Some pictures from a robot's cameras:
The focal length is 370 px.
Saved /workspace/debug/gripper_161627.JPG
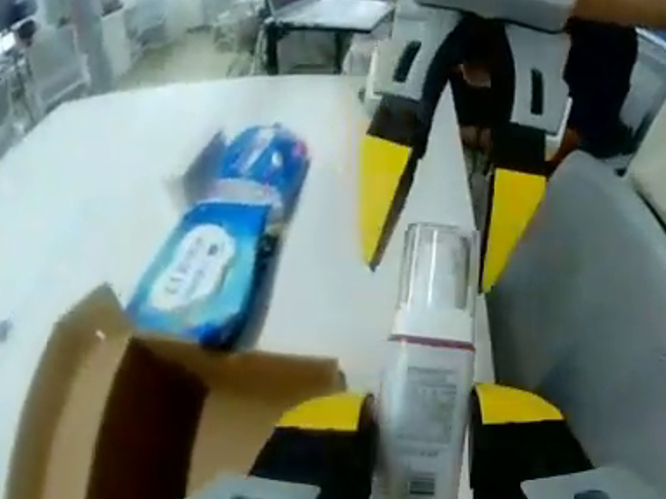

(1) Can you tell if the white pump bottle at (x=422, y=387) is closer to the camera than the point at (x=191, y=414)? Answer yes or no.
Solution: yes
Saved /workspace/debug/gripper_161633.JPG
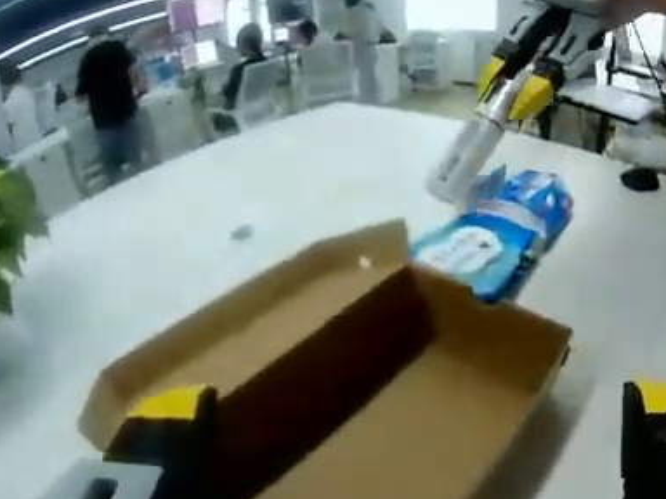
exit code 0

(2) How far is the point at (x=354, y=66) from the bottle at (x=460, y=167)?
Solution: 3.36 m
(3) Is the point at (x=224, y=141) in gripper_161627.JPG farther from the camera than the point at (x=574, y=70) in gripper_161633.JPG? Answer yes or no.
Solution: yes
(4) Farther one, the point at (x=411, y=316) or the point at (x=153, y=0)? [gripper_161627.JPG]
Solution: the point at (x=153, y=0)
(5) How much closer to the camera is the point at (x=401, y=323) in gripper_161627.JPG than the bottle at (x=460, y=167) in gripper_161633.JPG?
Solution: 0.18 m
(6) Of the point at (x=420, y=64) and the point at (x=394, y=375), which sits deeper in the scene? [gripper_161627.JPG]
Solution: the point at (x=420, y=64)
